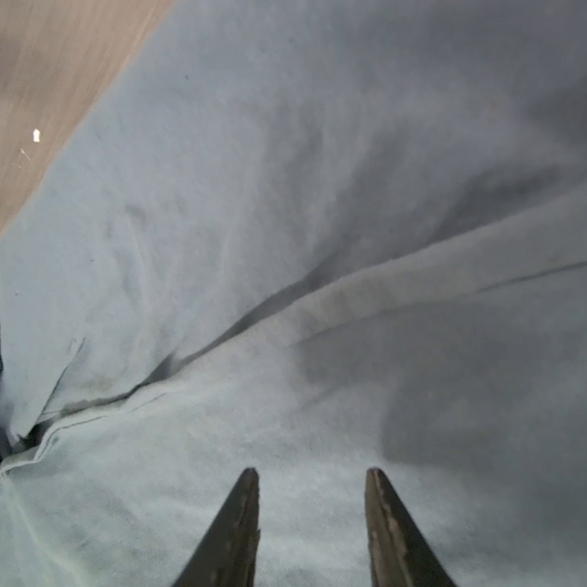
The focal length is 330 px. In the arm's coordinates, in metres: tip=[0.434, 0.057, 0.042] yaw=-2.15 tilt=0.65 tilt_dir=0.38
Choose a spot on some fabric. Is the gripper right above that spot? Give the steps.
Fabric: pixel (421, 239)
Where the gripper would land: (346, 445)
Gap right in the image: about 0.023 m
Gap up in the image: about 0.065 m
Image right, in the arm's axes = (cos(yaw), sin(yaw)) = (cos(-2.15), sin(-2.15)) = (-0.547, -0.837)
Image up, in the arm's axes = (-sin(yaw), cos(yaw)) = (0.837, -0.547)
Move = gap right * image right + gap up * image up = 0.023 * (-0.547, -0.837) + 0.065 * (0.837, -0.547) = (0.042, -0.055) m
Target = tip + move = (0.434, 0.057) + (0.042, -0.055) = (0.476, 0.002) m
Distance to move = sqrt(0.042^2 + (-0.055)^2) = 0.069 m
Lined up (within 0.02 m)? 0.069 >= 0.02, so no
